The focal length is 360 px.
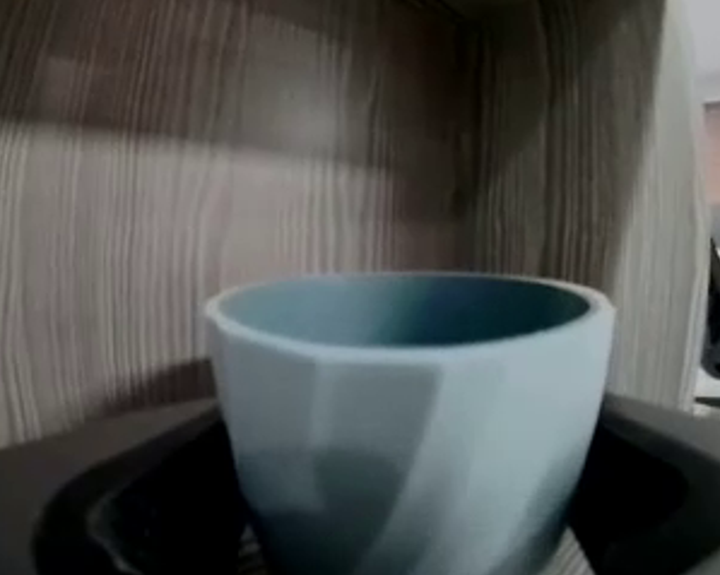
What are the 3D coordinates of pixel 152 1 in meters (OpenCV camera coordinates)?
(-0.074, -0.093, 0.093)

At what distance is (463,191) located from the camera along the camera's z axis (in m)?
0.20

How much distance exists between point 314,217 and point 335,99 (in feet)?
0.17

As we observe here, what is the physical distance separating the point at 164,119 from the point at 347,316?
8.9 centimetres

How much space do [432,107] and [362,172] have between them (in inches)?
2.55

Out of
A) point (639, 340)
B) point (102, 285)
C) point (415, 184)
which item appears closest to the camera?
point (102, 285)

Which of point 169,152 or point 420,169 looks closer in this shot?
point 169,152

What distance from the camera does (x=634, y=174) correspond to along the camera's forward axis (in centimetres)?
12.6

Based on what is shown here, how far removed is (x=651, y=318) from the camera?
0.428ft

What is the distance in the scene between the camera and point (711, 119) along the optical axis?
2735 mm

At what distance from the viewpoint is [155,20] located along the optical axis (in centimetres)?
9.5

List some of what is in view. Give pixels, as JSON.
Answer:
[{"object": "cup", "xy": [412, 453]}]

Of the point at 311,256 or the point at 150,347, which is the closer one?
the point at 150,347

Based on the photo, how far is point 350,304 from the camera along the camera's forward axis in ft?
0.39

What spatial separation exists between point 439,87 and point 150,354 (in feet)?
0.62

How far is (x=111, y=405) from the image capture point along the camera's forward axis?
0.11 m

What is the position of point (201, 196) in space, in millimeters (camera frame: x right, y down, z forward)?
(-55, -30, 118)

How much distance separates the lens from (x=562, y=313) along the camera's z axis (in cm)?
9.2
